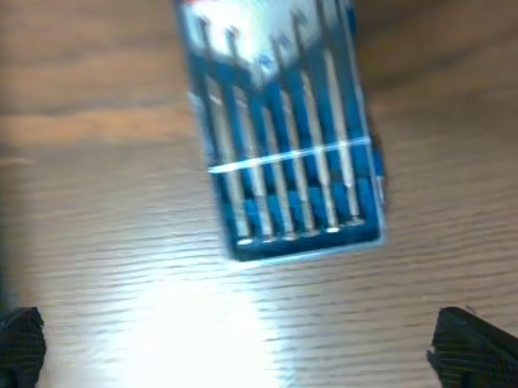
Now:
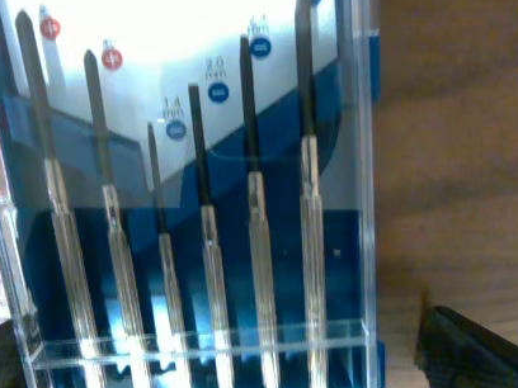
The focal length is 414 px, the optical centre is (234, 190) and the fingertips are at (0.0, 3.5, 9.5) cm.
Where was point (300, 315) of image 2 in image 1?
[328, 134]
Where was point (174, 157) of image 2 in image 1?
[267, 76]
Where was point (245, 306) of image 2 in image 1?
[306, 137]
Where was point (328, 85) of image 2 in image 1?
[331, 30]
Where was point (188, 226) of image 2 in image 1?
[276, 101]
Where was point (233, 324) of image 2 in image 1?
[301, 145]
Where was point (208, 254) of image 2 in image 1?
[285, 112]
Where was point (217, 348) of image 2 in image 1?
[293, 153]
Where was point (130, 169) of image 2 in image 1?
[248, 84]
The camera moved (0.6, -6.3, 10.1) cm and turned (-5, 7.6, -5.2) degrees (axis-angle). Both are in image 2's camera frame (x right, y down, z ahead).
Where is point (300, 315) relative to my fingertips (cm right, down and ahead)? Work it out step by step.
Same point in image 1: (328, 134)
Lens distortion: small
With the camera's turn undone = (328, 134) rotated by (5, -7.6, 5.2) degrees = (279, 105)
Parallax in y = 105 − 315 = -210 px
Pixels from centre = 105 − 190 = -85 px
Depth = (focal length × move down − pixels from centre × move ahead) ÷ parallax = (414 × (-6.3) − (-85) × 10.1) ÷ (-210) = (-2608.2 − (-858.5)) ÷ (-210) = -1749.7 ÷ (-210) = 8.3 cm
Right of the camera = (x − centre x) × depth ÷ focal length = (300 − 234) × 8.3 ÷ 414 = 1.3 cm
Down from the camera = (y − centre y) × depth ÷ focal length = (315 − 190) × 8.3 ÷ 414 = 2.5 cm
From the fingertips = (right, down, depth) − fingertips = (1.3, 2.5, 8.3) − (0.0, 3.5, 9.5) = (1.3, -1.0, -1.2) cm
Between the fingers? maybe
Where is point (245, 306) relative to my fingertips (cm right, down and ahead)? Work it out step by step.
Same point in image 1: (306, 137)
Lens distortion: small
With the camera's turn undone = (306, 137) rotated by (5, -7.6, 5.2) degrees = (257, 105)
Parallax in y = 105 − 306 = -201 px
Pixels from centre = 105 − 190 = -85 px
Depth = (focal length × move down − pixels from centre × move ahead) ÷ parallax = (414 × (-6.3) − (-85) × 10.1) ÷ (-201) = (-2608.2 − (-858.5)) ÷ (-201) = -1749.7 ÷ (-201) = 8.7 cm
Right of the camera = (x − centre x) × depth ÷ focal length = (245 − 234) × 8.7 ÷ 414 = 0.2 cm
Down from the camera = (y − centre y) × depth ÷ focal length = (306 − 190) × 8.7 ÷ 414 = 2.4 cm
From the fingertips = (right, down, depth) − fingertips = (0.2, 2.4, 8.7) − (0.0, 3.5, 9.5) = (0.2, -1.1, -0.8) cm
Between the fingers? maybe
